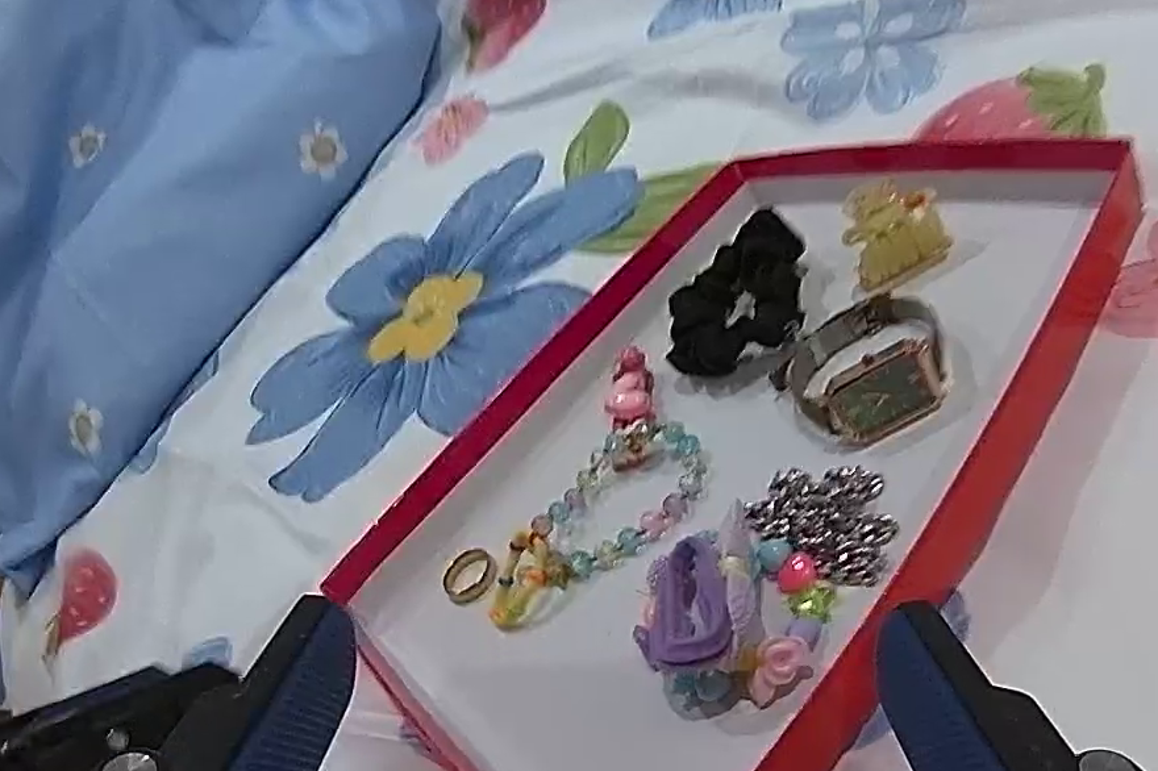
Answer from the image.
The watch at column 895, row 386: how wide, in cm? 5.2 centimetres
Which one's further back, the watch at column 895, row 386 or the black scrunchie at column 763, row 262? the black scrunchie
